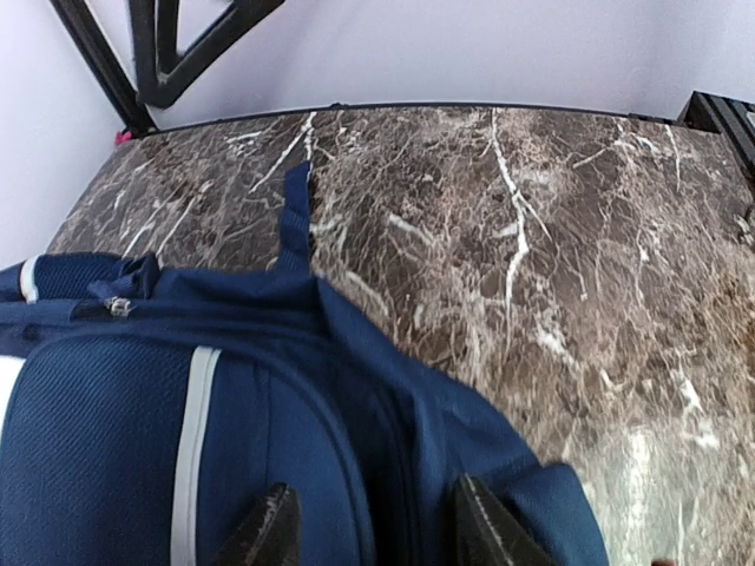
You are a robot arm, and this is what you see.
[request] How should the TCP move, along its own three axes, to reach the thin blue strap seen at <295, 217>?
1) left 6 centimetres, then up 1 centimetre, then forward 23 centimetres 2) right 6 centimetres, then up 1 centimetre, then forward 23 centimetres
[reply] 1
